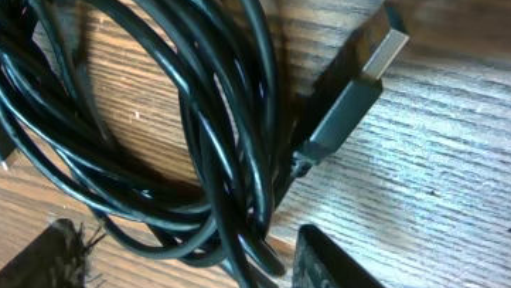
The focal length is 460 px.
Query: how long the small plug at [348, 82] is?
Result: I make the small plug at [348, 82] about 4.1 cm.
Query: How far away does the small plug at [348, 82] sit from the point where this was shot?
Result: That's 9.8 cm.
